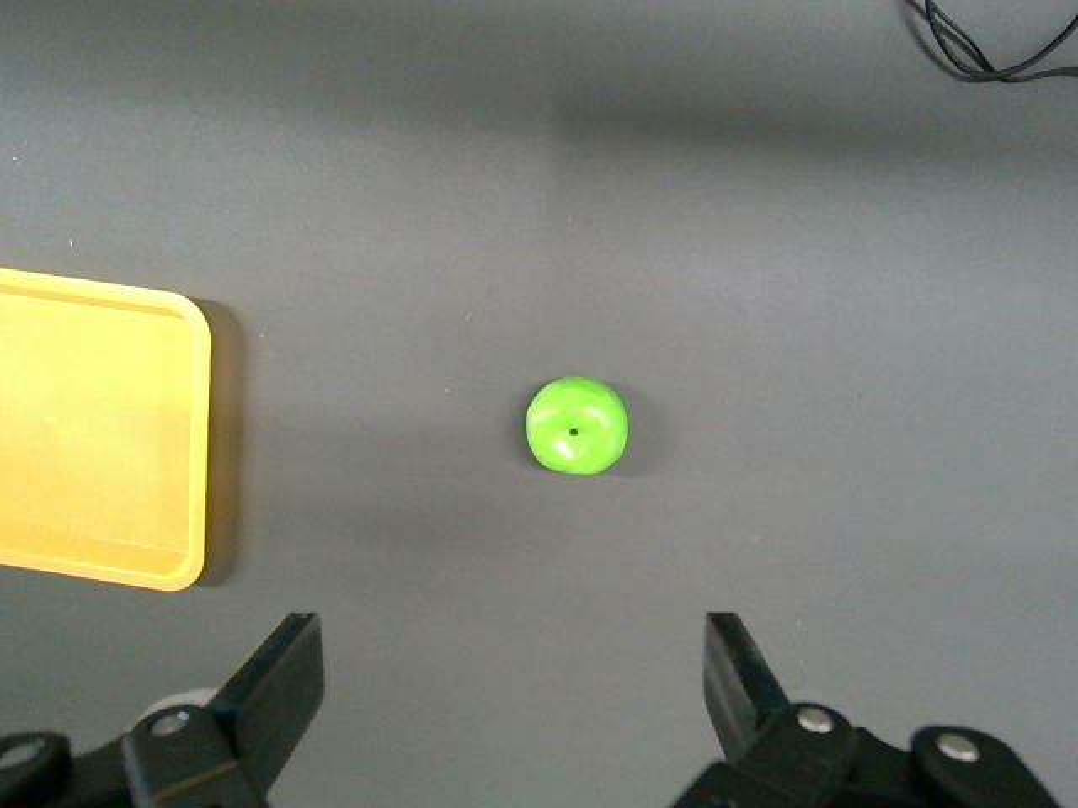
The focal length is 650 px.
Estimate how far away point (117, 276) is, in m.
0.555
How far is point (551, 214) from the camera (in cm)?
51.9
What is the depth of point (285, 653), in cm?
13.2
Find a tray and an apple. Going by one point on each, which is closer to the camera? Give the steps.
Tray: pixel (103, 361), depth ≈ 56.4 cm
Apple: pixel (575, 421), depth ≈ 47.4 cm
Comparison: 47.4 < 56.4
Closer to the camera: apple
